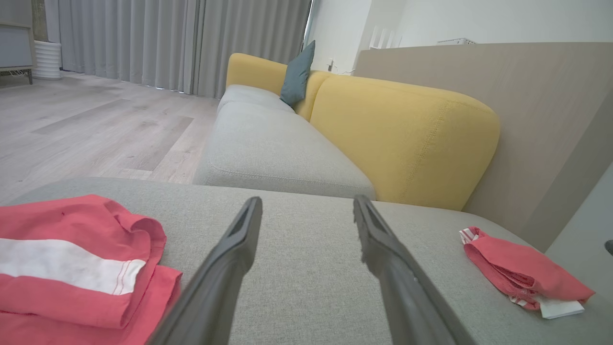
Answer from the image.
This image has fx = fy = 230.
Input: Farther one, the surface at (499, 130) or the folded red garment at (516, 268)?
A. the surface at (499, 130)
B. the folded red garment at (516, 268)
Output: A.
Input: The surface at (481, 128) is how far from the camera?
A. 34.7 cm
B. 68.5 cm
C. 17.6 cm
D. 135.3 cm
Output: B.
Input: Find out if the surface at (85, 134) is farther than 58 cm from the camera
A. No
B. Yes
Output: B.
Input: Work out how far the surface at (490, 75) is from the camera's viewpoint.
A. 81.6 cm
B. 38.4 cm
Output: A.
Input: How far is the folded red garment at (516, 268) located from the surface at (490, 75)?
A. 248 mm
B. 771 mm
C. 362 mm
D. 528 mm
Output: B.
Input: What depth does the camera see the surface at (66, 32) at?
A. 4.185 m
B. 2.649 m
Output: B.
